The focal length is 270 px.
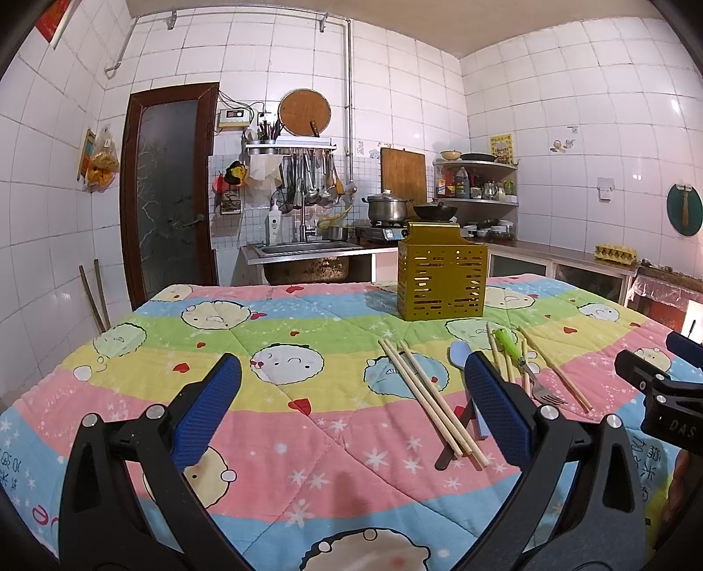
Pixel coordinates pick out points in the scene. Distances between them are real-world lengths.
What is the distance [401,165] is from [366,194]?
397mm

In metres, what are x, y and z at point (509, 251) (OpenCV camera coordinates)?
(1.028, -0.182, 1.553)

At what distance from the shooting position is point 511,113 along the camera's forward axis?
176.7cm

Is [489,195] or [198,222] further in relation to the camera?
[489,195]

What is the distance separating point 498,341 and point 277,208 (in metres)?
1.534

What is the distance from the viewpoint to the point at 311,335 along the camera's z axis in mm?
399

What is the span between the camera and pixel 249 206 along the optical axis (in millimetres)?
1588

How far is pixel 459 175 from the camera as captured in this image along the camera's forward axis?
2070mm

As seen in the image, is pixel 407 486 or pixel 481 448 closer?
pixel 407 486

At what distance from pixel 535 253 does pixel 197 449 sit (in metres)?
1.764

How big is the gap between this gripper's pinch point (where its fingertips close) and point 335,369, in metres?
0.193

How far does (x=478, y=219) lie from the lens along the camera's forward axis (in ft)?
7.712

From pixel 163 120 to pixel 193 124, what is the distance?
0.761ft

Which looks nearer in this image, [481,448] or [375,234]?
[481,448]

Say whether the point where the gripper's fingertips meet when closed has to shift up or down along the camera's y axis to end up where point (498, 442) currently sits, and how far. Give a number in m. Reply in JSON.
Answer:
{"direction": "down", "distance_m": 0.019}

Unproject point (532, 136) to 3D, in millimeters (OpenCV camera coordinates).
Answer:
(1509, -1192, 1657)

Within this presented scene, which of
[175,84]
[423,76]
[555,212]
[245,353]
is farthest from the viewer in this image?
[423,76]

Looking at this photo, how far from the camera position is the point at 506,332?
1.128ft

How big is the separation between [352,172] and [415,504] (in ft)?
6.176

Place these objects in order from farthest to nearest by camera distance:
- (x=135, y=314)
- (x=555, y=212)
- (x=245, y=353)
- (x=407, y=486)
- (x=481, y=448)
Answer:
(x=555, y=212) → (x=135, y=314) → (x=245, y=353) → (x=481, y=448) → (x=407, y=486)

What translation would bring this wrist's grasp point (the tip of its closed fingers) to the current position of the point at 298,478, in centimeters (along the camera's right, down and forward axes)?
(-3.8, 11.1, 2.7)

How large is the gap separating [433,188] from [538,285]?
70.69 inches

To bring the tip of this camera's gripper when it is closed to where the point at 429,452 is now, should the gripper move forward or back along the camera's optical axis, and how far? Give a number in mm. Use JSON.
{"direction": "forward", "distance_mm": 47}

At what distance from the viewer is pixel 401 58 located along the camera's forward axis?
5.863 ft

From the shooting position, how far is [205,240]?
151.9 cm

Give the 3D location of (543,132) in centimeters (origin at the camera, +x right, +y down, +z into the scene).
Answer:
(156.2, -119.6, 155.2)

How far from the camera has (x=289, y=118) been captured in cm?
154.0
